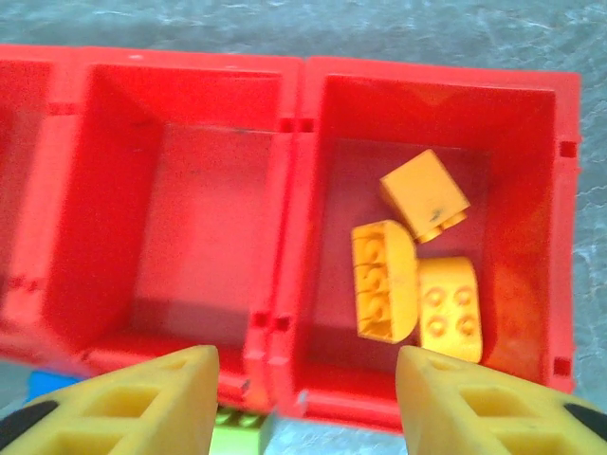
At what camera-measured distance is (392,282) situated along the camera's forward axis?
0.196 meters

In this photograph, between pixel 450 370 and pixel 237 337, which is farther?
pixel 237 337

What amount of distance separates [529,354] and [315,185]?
0.399 ft

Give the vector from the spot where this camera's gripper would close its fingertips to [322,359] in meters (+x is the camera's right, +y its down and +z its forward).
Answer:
(0.009, 0.049, 0.136)

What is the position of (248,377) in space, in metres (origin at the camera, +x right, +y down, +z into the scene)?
(-0.031, 0.080, 0.192)

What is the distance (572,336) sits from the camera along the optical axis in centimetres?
14.5

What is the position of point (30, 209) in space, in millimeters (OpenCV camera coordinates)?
(-136, -8, 180)

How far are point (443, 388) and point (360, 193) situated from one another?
17.7 centimetres

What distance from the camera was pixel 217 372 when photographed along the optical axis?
0.301 feet

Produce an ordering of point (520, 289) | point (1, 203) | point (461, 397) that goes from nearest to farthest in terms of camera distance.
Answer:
point (461, 397), point (520, 289), point (1, 203)

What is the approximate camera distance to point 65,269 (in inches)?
7.26

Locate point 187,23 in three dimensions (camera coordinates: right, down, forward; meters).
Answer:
(-0.090, -0.150, 0.274)

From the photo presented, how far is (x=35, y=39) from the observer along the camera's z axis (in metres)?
0.289

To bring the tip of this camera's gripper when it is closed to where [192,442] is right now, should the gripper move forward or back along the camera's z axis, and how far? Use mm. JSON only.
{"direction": "back", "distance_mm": 20}

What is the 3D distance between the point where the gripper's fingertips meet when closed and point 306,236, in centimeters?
7.6

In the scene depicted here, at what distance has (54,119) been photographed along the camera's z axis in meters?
0.185

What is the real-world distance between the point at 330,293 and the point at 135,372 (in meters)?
0.167

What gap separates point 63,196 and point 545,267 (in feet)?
0.730

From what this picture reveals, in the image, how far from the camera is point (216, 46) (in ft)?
0.881

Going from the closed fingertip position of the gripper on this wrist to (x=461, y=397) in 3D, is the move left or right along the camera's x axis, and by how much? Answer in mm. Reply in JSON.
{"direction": "right", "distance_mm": 28}

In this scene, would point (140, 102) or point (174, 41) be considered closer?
point (140, 102)

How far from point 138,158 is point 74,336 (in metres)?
0.111

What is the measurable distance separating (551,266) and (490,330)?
0.069 metres

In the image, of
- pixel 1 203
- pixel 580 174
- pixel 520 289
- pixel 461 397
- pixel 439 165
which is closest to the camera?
pixel 461 397

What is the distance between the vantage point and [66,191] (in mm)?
180

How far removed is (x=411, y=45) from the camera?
0.250 meters
